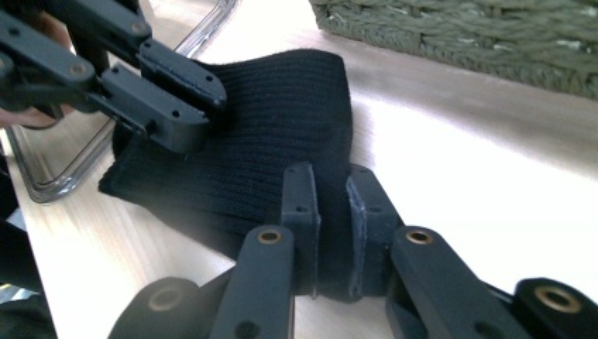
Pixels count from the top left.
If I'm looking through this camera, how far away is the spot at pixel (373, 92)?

13.5 centimetres

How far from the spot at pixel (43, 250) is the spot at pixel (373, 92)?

20.6 centimetres

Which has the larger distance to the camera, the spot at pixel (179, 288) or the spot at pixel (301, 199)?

the spot at pixel (301, 199)

